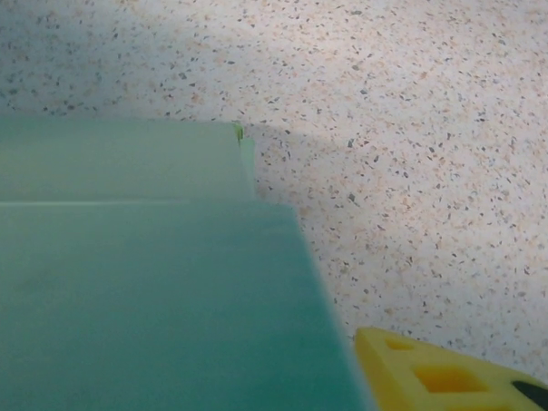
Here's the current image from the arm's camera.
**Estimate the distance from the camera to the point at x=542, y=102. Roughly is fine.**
Approximately 23 cm

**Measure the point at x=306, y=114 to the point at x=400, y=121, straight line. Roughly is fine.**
Approximately 6 cm

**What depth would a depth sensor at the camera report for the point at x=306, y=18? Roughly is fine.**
Approximately 22 cm

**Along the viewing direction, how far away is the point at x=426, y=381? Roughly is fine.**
Approximately 7 cm

